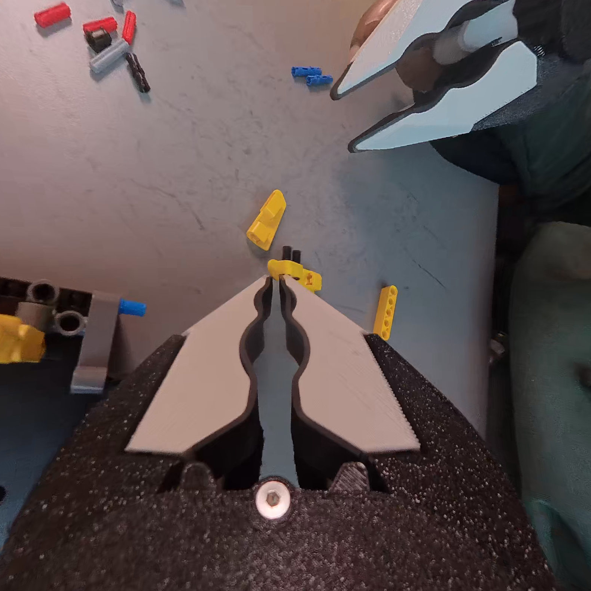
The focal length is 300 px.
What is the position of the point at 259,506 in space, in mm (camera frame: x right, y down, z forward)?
(-6, 36, 49)

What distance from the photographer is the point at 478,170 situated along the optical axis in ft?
1.048

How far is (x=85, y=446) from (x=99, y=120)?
0.139 metres

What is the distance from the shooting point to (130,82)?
145 millimetres

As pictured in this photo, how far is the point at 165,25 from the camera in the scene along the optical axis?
16.2 centimetres

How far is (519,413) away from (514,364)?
0.038 metres

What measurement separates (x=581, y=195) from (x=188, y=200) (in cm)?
37.6

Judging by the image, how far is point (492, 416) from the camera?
24.9 centimetres

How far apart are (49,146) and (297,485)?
0.625 ft

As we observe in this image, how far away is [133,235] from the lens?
5.20 inches

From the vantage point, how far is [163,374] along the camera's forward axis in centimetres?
7.9

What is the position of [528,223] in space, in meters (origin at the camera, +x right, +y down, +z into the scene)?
(0.251, -0.076, 0.343)

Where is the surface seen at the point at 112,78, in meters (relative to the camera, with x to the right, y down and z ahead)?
(-0.086, -0.101, 0.141)

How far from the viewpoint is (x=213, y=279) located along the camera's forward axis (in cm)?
14.9

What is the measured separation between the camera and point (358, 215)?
0.216 meters

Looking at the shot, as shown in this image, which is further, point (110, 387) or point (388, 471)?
point (110, 387)

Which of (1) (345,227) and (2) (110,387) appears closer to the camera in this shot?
(2) (110,387)

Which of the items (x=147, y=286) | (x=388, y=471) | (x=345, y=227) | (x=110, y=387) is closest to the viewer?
(x=388, y=471)

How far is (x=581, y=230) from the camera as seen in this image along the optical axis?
27.6cm

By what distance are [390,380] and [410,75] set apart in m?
0.225

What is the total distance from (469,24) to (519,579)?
234 mm

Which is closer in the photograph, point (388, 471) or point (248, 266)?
point (388, 471)

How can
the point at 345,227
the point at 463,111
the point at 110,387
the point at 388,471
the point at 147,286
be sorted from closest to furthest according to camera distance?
the point at 388,471 < the point at 110,387 < the point at 147,286 < the point at 463,111 < the point at 345,227
